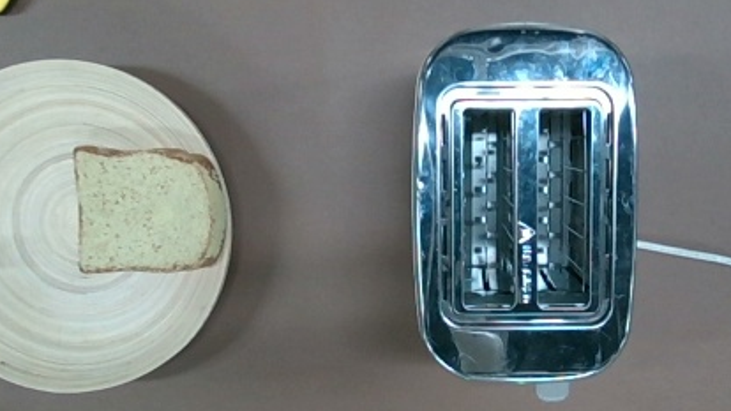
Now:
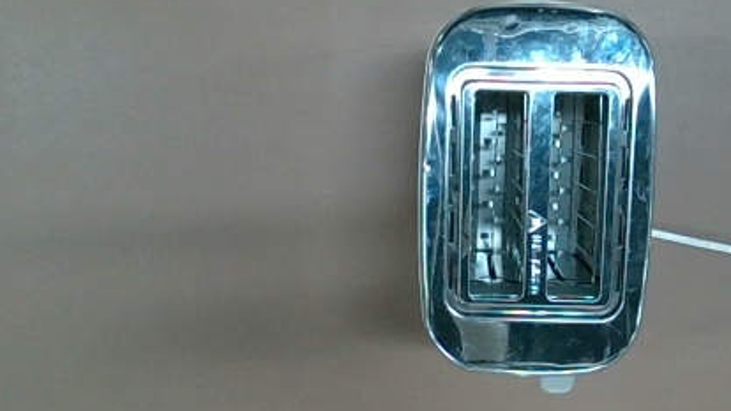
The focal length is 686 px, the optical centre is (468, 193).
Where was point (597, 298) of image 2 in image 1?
[587, 305]
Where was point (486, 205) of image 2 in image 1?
[479, 221]
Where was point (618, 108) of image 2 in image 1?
[601, 122]
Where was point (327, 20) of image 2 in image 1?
[322, 48]
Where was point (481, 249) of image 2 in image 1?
[476, 265]
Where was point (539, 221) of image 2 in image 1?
[528, 232]
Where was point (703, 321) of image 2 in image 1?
[695, 330]
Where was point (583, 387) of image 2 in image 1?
[578, 393]
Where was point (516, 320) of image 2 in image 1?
[509, 328]
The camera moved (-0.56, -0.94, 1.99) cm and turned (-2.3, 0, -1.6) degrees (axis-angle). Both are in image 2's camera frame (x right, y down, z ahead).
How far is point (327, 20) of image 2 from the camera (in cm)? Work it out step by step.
Match in image 1: (322, 48)
Lens distortion: small
Corrected for the turn = (322, 48) rotated by (2.3, 0, 1.6) degrees = (325, 15)
Shift in y = 15 - 20 = -5 px, too small to triangulate
Depth by eye ≈ 61.3 cm
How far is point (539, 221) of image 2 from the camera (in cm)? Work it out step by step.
Match in image 1: (528, 232)
Lens distortion: small
Corrected for the turn = (528, 232) rotated by (2.3, 0, 1.6) degrees = (527, 206)
Shift in y = 206 - 221 = -15 px
Pixels from centre = 206 - 193 = 13 px
Depth = (focal length * move down - pixels from centre * move ahead) / shift = (686 * (-0.94) - 13 * 1.99) / (-15) = (-644.84 - 25.87) / (-15) = -670.71 / (-15) = 44.7 cm
